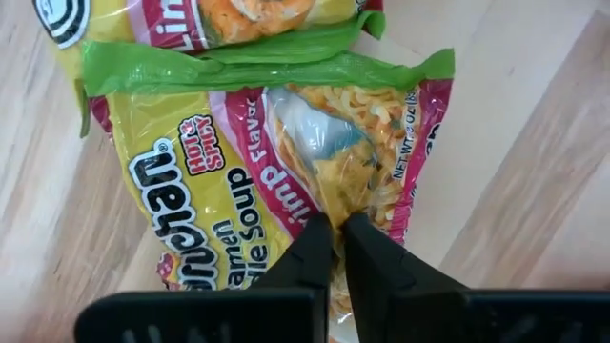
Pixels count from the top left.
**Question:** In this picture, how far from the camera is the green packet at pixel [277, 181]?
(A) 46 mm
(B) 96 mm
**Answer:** B

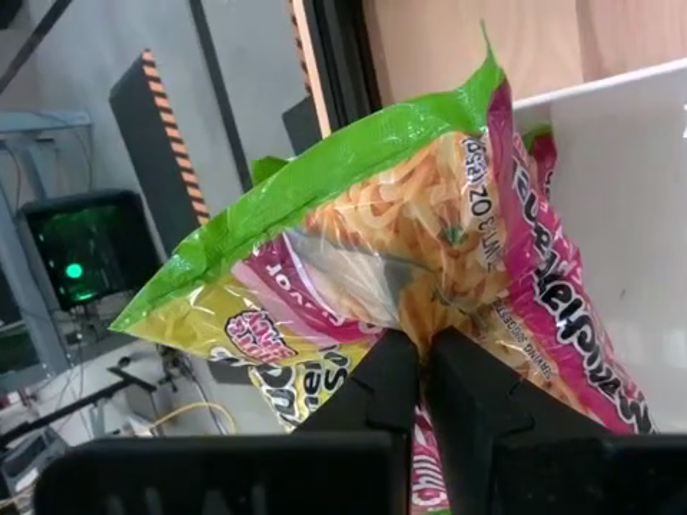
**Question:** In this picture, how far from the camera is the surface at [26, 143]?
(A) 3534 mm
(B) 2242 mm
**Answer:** B

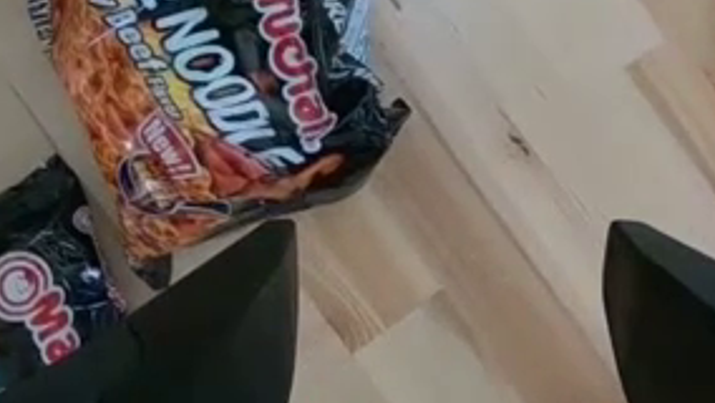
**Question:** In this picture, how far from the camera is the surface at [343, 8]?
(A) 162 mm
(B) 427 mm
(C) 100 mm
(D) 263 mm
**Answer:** D

